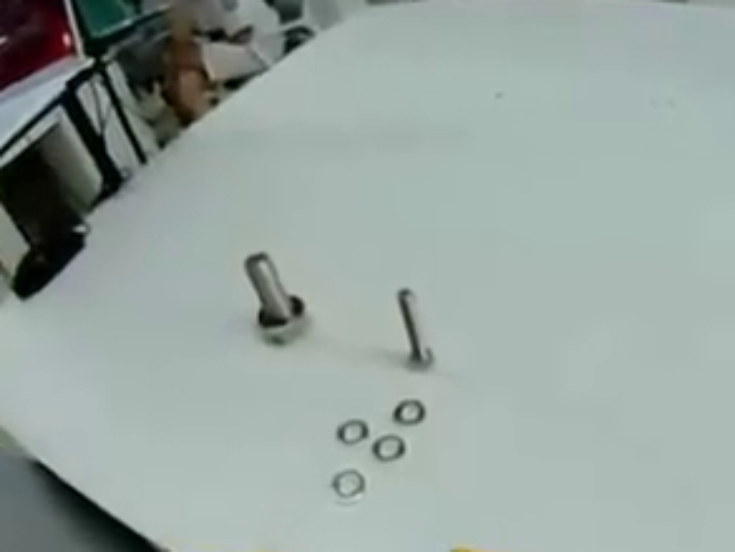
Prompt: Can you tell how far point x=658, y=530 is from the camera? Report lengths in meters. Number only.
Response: 0.214

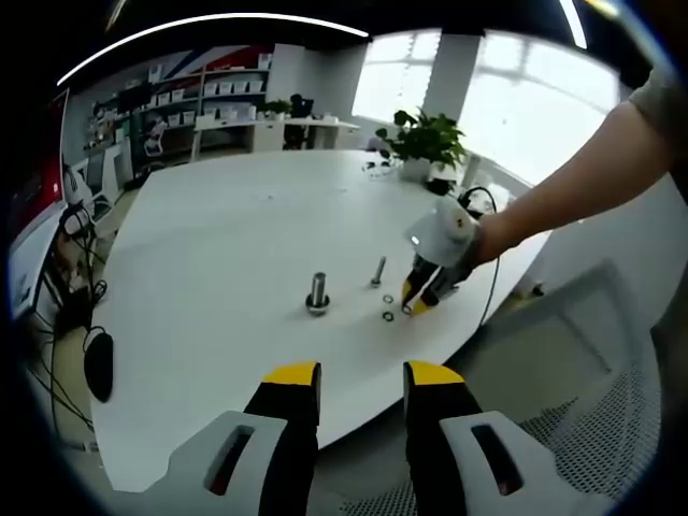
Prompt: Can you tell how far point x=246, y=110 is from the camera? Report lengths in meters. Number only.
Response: 2.475

